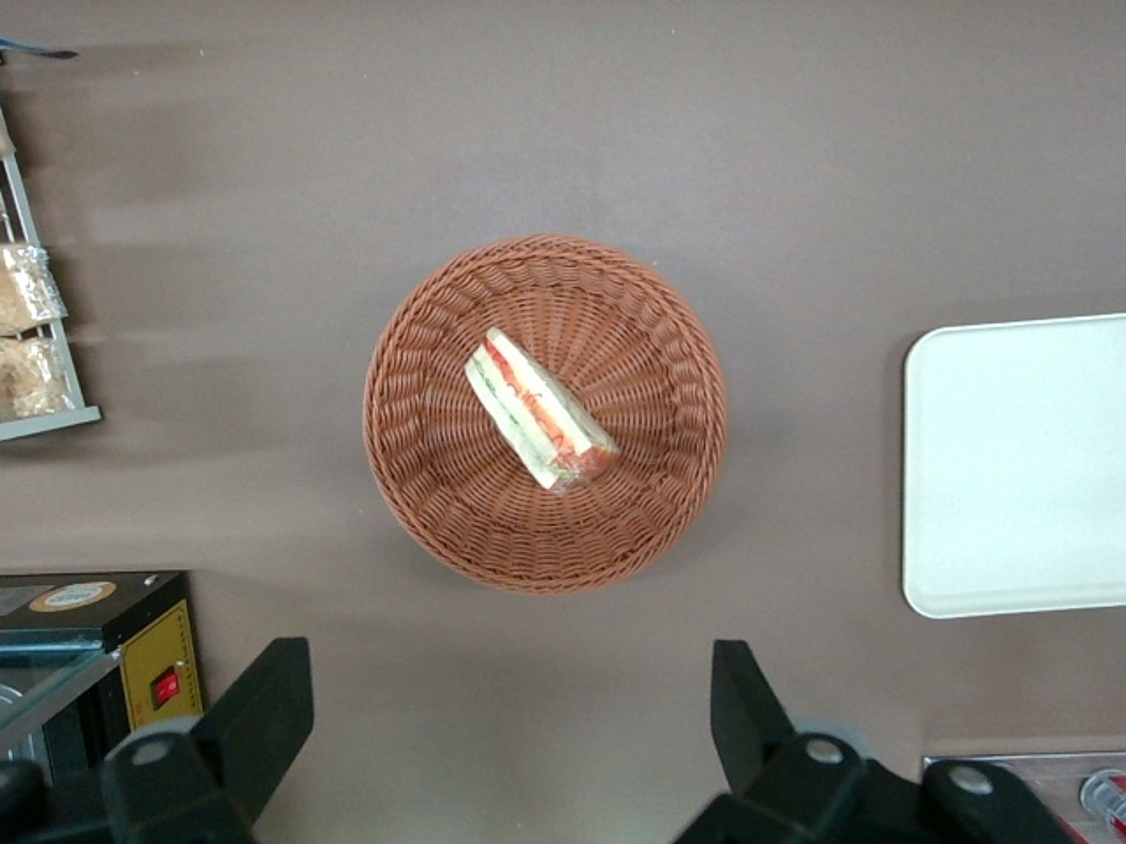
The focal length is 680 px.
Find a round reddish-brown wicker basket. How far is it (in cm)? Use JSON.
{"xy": [403, 459], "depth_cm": 57.8}
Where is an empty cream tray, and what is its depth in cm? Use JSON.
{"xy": [1021, 466], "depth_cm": 60.2}
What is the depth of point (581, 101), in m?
0.558
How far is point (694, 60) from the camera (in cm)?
55.0
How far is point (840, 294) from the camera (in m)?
0.581
